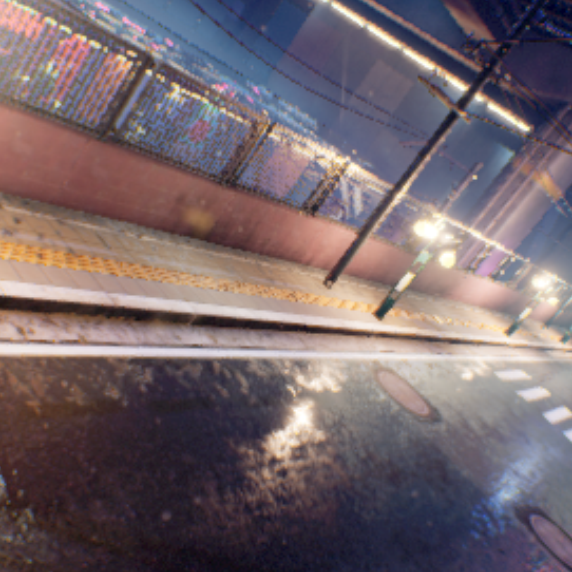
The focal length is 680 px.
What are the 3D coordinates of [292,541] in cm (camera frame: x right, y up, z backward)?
(6, -231, -610)

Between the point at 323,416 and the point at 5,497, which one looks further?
the point at 323,416

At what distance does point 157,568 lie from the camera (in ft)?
15.9

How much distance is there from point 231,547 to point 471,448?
6880 millimetres

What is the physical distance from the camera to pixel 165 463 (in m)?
5.92

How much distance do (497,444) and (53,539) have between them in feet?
31.9

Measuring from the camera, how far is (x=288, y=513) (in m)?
6.42

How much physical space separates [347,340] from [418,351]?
3.14 metres

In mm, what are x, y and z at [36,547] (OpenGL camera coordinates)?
(-1607, -1691, -4359)

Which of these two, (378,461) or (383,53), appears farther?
(383,53)

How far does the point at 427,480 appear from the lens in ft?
29.9

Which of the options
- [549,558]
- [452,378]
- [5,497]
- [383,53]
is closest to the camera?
[5,497]

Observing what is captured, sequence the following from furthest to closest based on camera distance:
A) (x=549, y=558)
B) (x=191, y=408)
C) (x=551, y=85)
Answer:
(x=551, y=85) → (x=549, y=558) → (x=191, y=408)

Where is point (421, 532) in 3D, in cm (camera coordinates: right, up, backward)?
(155, -283, -774)

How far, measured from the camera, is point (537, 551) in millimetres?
9361

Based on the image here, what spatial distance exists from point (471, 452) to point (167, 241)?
6.03m

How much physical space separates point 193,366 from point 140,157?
3025mm

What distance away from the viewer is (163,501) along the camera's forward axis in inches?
216

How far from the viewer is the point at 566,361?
28489 mm

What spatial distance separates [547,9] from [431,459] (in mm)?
18686

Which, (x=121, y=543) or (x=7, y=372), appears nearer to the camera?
(x=121, y=543)

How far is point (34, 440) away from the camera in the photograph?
5.17m

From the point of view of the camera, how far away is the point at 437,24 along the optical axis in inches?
1077
